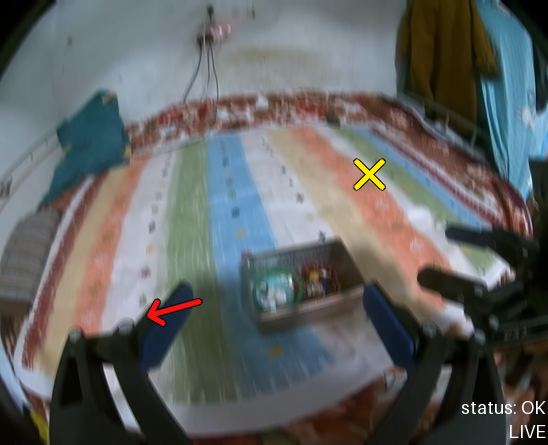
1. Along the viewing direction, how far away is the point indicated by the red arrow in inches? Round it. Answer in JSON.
{"value_in": 3}
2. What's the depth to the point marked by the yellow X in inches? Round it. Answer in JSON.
{"value_in": 22}
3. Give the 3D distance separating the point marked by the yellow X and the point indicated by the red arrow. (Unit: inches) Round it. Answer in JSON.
{"value_in": 24}
